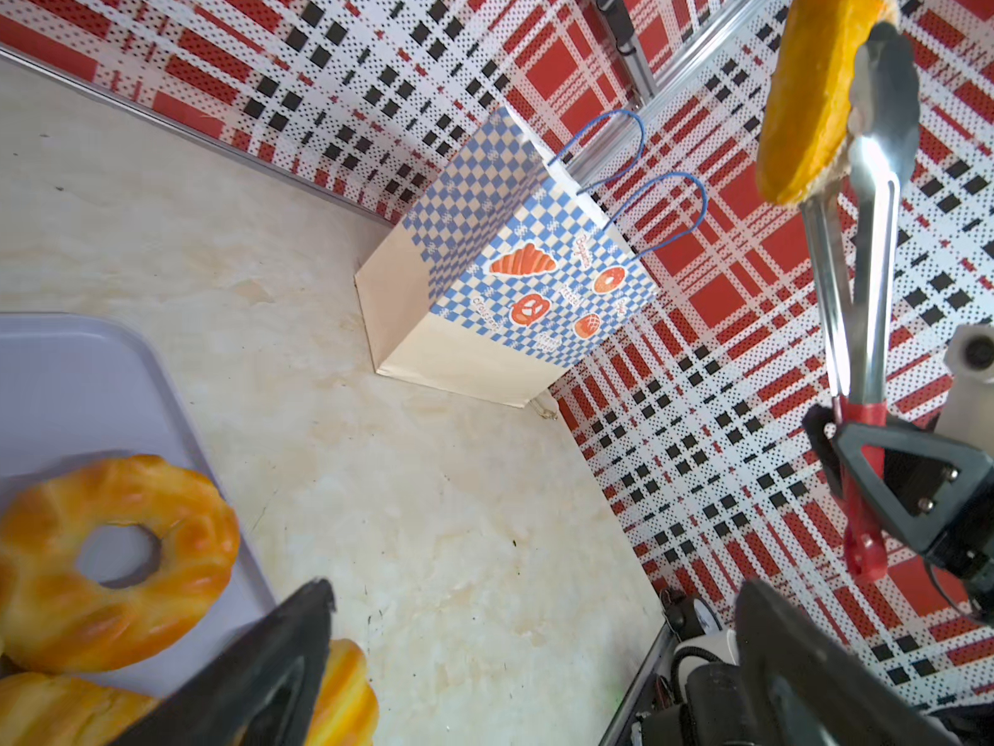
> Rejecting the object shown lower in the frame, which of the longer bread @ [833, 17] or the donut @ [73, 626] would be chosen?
the longer bread
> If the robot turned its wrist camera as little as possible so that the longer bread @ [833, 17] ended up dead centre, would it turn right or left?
right
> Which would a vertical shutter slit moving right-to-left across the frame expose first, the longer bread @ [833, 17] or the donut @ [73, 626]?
the longer bread
